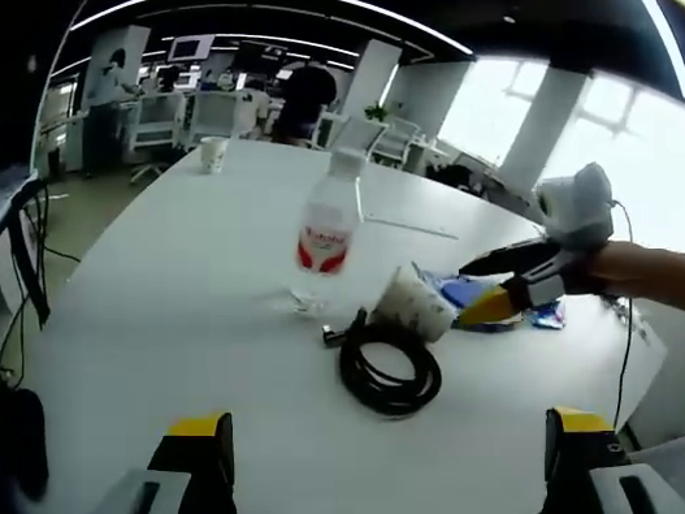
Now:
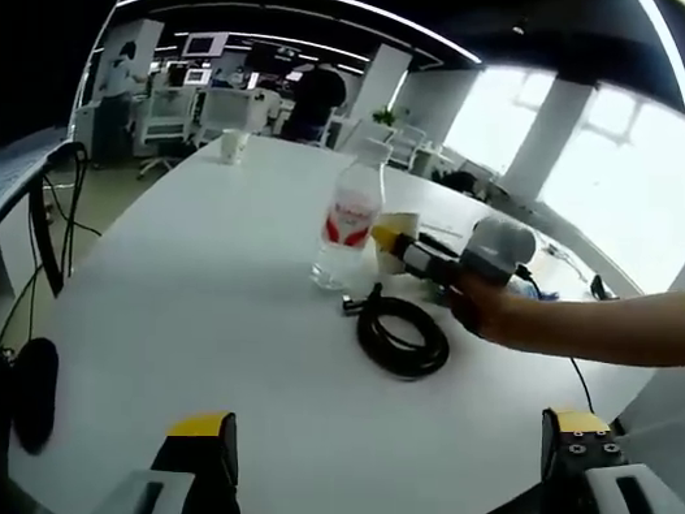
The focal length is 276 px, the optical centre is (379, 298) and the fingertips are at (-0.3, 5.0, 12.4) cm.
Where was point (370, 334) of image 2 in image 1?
[353, 369]
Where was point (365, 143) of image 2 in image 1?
[339, 156]
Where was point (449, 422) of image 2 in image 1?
[440, 460]
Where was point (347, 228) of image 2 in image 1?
[322, 253]
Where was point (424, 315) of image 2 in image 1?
[414, 339]
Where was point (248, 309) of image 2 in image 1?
[224, 346]
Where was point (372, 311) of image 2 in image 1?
[355, 342]
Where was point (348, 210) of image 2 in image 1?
[321, 234]
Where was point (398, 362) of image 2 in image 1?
[383, 400]
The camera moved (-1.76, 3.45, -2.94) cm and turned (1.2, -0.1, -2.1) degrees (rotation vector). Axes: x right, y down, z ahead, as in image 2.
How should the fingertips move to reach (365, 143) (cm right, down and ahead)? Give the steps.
In image 1: (339, 156)
Lens distortion: too large to triangulate
Depth: about 24.0 cm
Right of the camera: about -1.4 cm
Down from the camera: about -15.2 cm
From the fingertips = (right, down, depth) - fingertips = (-1.4, -15.2, 24.0) - (-0.3, 5.0, 12.4) = (-1.1, -20.2, 11.6) cm
Between the fingers? no
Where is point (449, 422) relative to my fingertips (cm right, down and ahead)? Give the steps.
In image 1: (440, 460)
Lens distortion: too large to triangulate
Depth: about 24.3 cm
Right of the camera: about 6.7 cm
Down from the camera: about 12.0 cm
From the fingertips = (right, down, depth) - fingertips = (6.7, 12.0, 24.3) - (-0.3, 5.0, 12.4) = (7.0, 7.0, 11.9) cm
Between the fingers? no
